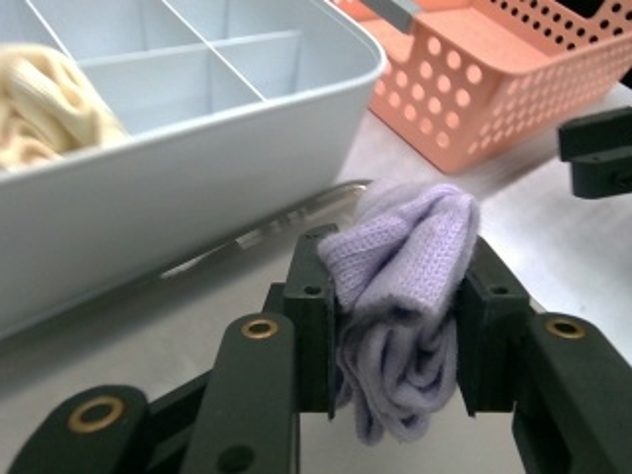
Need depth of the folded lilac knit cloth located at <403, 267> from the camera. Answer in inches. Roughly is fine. Around 3 inches.
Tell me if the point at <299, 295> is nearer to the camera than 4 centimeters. no
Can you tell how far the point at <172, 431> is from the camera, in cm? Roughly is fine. 7 centimeters from the camera.
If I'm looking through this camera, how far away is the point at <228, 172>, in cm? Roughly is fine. The depth is 17 centimeters.
